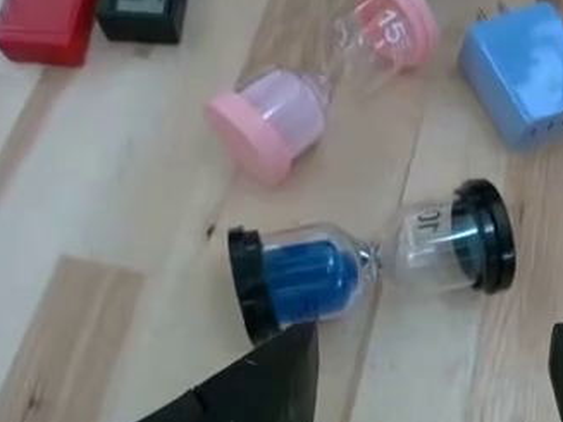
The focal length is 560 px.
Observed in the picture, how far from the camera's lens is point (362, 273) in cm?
21.2

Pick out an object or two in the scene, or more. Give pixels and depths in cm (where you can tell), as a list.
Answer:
- pink hourglass (326,73)
- blue hourglass (369,260): 21.2 cm
- blue block (532,73): 23.5 cm

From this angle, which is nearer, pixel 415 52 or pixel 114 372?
pixel 114 372

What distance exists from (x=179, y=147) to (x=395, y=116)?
3.92 inches

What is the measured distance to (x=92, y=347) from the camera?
0.23 meters

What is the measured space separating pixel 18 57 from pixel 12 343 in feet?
0.43

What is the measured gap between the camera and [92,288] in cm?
24.3

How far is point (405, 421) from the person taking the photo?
0.21 metres

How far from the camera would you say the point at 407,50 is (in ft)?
0.82

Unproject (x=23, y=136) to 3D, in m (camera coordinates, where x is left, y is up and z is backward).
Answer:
(0.112, 0.032, -0.274)

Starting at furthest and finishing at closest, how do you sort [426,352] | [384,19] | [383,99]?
[383,99], [384,19], [426,352]

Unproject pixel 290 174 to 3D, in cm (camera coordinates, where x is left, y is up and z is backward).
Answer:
(-0.5, 1.6, -25.6)

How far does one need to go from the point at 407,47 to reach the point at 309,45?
5.5cm

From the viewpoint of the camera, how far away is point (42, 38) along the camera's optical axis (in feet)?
0.90

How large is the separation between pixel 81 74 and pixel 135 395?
151mm

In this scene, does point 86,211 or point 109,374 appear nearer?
point 109,374

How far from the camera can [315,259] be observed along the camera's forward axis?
203 mm

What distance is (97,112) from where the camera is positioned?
0.905 ft
